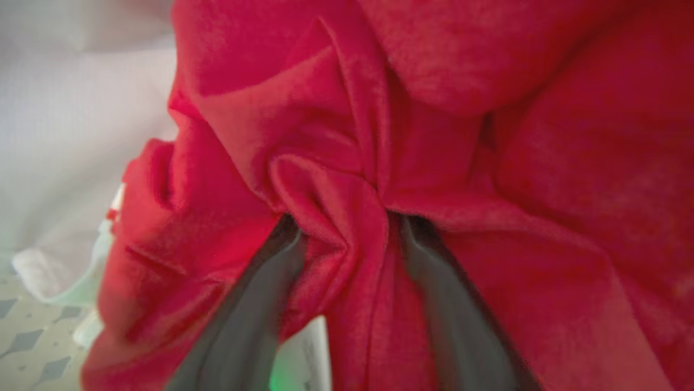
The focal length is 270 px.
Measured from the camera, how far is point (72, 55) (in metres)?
0.07

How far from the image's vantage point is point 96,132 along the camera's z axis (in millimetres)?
84

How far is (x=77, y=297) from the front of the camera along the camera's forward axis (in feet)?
0.30

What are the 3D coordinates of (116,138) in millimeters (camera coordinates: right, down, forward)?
(-81, -17, 90)

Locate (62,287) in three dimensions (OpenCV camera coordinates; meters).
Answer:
(-0.102, 0.036, 0.088)

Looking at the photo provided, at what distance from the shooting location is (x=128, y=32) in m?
0.08

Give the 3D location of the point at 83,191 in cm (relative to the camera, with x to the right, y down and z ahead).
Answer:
(-9.2, 0.2, 8.7)

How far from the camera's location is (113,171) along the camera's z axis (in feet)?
0.31

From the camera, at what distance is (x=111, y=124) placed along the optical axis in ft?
0.29

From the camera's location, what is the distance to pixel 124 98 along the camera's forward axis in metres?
0.09

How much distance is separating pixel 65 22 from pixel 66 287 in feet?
0.29

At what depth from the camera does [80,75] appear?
0.244ft

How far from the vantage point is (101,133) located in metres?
0.09
